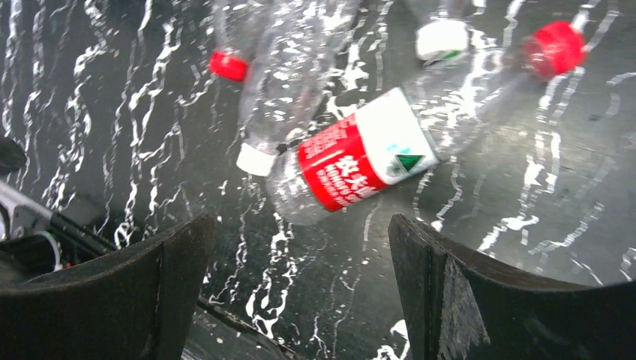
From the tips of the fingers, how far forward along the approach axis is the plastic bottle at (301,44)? About 0.157 metres, forward only.
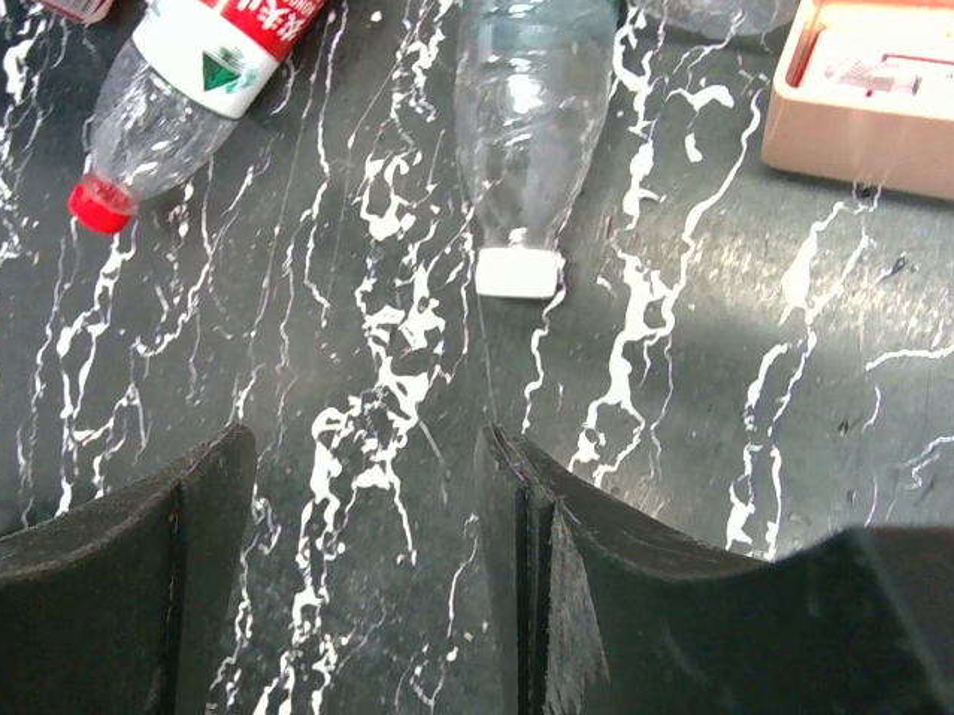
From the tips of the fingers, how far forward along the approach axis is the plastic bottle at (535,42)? About 0.153 metres, forward only.
